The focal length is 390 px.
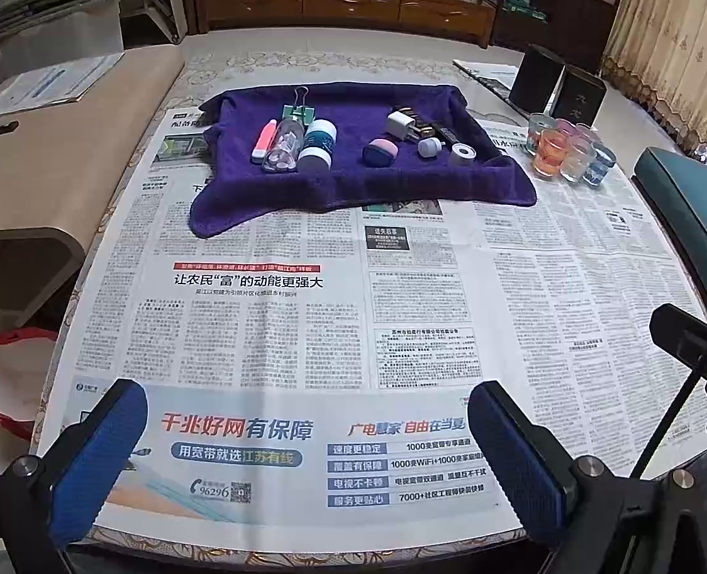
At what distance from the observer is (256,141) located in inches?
17.35

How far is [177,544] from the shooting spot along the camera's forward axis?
0.197 m

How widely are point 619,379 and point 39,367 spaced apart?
2.461ft

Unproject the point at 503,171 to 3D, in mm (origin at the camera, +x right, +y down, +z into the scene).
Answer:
(176, -130, 411)

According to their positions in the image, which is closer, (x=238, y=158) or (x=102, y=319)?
(x=102, y=319)

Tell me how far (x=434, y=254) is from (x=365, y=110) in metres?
0.265

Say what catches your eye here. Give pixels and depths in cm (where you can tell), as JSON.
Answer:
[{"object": "white charger", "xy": [403, 127], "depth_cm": 45.4}, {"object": "green binder clip", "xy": [297, 107], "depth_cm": 46.0}, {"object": "pink-and-blue case", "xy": [380, 150], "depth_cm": 41.8}, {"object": "tape roll", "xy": [466, 153], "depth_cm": 43.1}, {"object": "clear bottle", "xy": [287, 143]}, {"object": "wooden bench", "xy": [24, 176], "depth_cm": 31.6}]

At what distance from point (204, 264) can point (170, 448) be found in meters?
0.167

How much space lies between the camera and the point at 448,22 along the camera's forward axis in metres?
1.886

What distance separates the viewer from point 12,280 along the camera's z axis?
0.397m

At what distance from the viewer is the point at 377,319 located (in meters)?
0.322

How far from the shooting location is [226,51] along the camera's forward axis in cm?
160.4

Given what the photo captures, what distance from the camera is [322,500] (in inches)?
9.15

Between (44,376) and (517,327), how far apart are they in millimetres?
631

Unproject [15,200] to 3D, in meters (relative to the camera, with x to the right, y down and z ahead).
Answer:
(-0.365, -0.093, 0.294)

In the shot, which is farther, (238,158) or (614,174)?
(614,174)

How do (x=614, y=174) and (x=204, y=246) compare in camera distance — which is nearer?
(x=204, y=246)

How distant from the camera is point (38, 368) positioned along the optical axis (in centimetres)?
43.8
